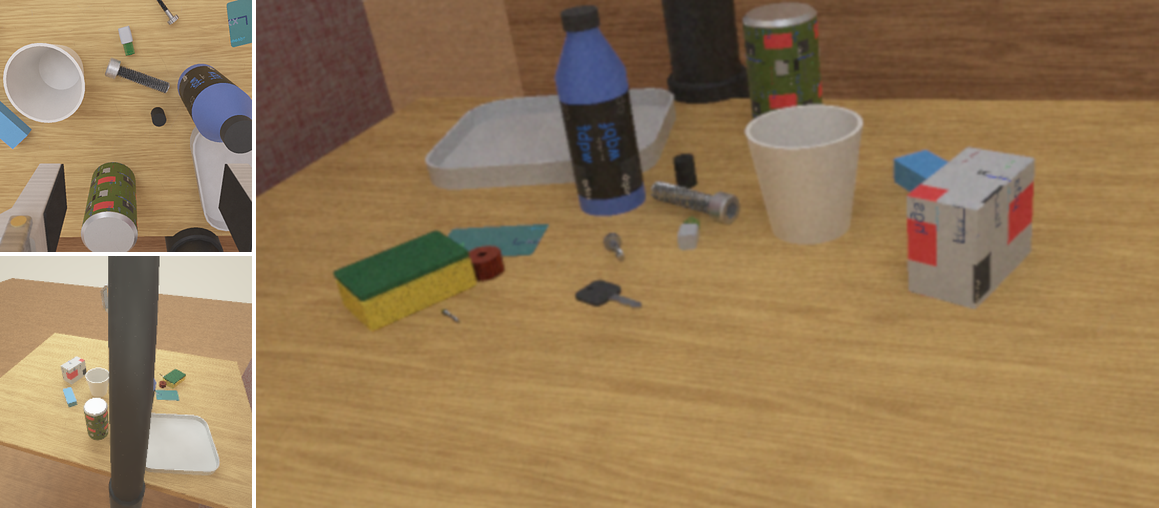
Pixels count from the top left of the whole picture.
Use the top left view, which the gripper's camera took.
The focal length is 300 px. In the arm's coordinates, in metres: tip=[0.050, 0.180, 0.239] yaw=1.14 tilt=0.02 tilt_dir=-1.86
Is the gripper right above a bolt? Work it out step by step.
Bolt: at (135, 76)
Going straight down, the gripper lands at: (133, 63)
Error right in the image ≈ 0.002 m
Error up in the image ≈ -0.012 m
Image right, in the arm's axes = (cos(yaw), sin(yaw)) = (cos(1.14), sin(1.14)) = (0.418, 0.909)
Image up, in the arm's axes = (-sin(yaw), cos(yaw)) = (-0.909, 0.418)
Move = error right * image right + error up * image up = 0.002 * (0.418, 0.909) + (-0.012) * (-0.909, 0.418) = (0.012, -0.003) m
New position = tip + move = (0.050, 0.180) + (0.012, -0.003) = (0.062, 0.177) m
Length of the move = sqrt(0.012^2 + (-0.003)^2) = 0.012 m
Lined up (within 0.02 m)? 0.012 < 0.02, so yes
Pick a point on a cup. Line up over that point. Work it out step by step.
Cup: at (44, 81)
Going straight down, the gripper lands at: (133, 63)
Error right in the image ≈ -0.117 m
Error up in the image ≈ -0.024 m
Image right, in the arm's axes = (cos(yaw), sin(yaw)) = (cos(1.14), sin(1.14)) = (0.418, 0.909)
Image up, in the arm's axes = (-sin(yaw), cos(yaw)) = (-0.909, 0.418)
Move = error right * image right + error up * image up = -0.117 * (0.418, 0.909) + (-0.024) * (-0.909, 0.418) = (-0.027, -0.116) m
New position = tip + move = (0.050, 0.180) + (-0.027, -0.116) = (0.023, 0.064) m
Length of the move = sqrt((-0.027)^2 + (-0.116)^2) = 0.119 m
Lined up already (within 0.02 m)? 0.119 >= 0.02, so no
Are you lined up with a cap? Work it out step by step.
Cap: at (158, 116)
Going straight down, the gripper lands at: (133, 63)
Error right in the image ≈ 0.032 m
Error up in the image ≈ -0.063 m
Image right, in the arm's axes = (cos(yaw), sin(yaw)) = (cos(1.14), sin(1.14)) = (0.418, 0.909)
Image up, in the arm's axes = (-sin(yaw), cos(yaw)) = (-0.909, 0.418)
Move = error right * image right + error up * image up = 0.032 * (0.418, 0.909) + (-0.063) * (-0.909, 0.418) = (0.071, 0.003) m
New position = tip + move = (0.050, 0.180) + (0.071, 0.003) = (0.121, 0.183) m
Length of the move = sqrt(0.071^2 + 0.003^2) = 0.071 m
Lined up (within 0.02 m)? 0.071 >= 0.02, so no
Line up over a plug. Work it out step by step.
Plug: at (126, 40)
Going straight down, the gripper lands at: (133, 63)
Error right in the image ≈ -0.009 m
Error up in the image ≈ 0.031 m
Image right, in the arm's axes = (cos(yaw), sin(yaw)) = (cos(1.14), sin(1.14)) = (0.418, 0.909)
Image up, in the arm's axes = (-sin(yaw), cos(yaw)) = (-0.909, 0.418)
Move = error right * image right + error up * image up = -0.009 * (0.418, 0.909) + 0.031 * (-0.909, 0.418) = (-0.032, 0.005) m
New position = tip + move = (0.050, 0.180) + (-0.032, 0.005) = (0.018, 0.185) m
Length of the move = sqrt((-0.032)^2 + 0.005^2) = 0.032 m
Lined up already (within 0.02 m)? 0.032 >= 0.02, so no
